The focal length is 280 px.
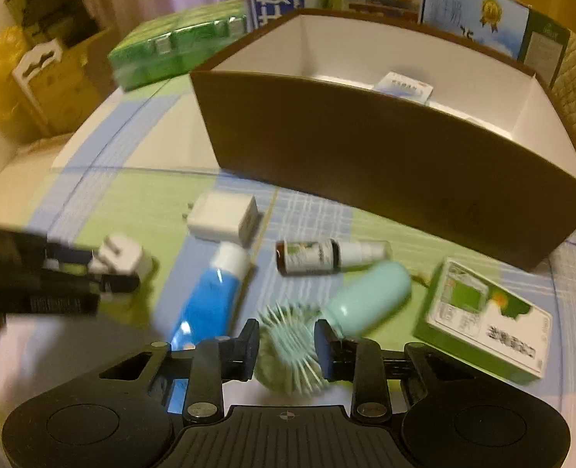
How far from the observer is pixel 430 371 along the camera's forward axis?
0.223 feet

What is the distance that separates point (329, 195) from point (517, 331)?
198 millimetres

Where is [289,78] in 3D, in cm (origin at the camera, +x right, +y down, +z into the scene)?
(0.1, -10.6, 17.7)

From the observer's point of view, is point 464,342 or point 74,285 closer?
point 74,285

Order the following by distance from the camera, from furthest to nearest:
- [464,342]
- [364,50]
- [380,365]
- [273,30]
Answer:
[364,50], [273,30], [464,342], [380,365]

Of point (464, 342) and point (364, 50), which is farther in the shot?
point (364, 50)

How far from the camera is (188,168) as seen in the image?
31.1cm

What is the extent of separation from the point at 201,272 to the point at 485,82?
0.419 m

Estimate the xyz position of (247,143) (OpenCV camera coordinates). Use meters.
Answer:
(-0.036, -0.082, 0.249)

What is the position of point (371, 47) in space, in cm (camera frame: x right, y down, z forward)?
(11.4, -26.1, 33.0)

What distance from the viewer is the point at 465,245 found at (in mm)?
227

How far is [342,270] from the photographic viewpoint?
0.746 feet

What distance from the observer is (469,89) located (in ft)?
1.011

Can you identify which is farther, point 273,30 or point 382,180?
point 273,30

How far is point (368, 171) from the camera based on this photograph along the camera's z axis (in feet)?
0.712

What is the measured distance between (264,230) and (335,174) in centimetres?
7.8

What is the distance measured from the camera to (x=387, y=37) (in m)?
0.307

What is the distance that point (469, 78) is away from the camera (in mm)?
294

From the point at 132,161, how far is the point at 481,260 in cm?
41.2

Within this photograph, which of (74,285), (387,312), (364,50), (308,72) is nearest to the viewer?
(74,285)

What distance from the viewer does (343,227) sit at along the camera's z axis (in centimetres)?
25.1

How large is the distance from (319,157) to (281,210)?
2.49 inches

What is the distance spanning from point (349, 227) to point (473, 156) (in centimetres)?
12.4
